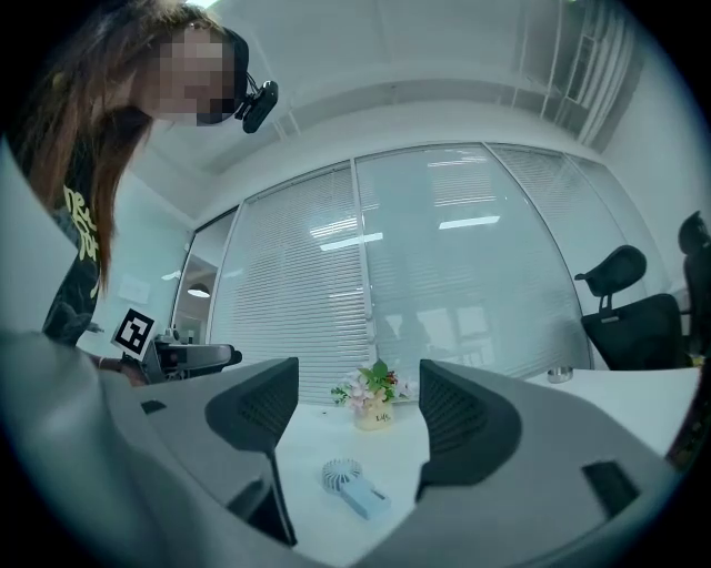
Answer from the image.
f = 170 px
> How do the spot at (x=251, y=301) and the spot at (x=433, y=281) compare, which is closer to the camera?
the spot at (x=433, y=281)
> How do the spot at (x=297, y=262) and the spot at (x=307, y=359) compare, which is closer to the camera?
the spot at (x=307, y=359)
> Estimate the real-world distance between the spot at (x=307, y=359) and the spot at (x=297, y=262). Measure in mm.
530mm
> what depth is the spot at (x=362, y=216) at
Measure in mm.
912mm
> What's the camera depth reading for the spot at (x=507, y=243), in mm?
650mm
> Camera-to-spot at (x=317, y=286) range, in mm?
836mm
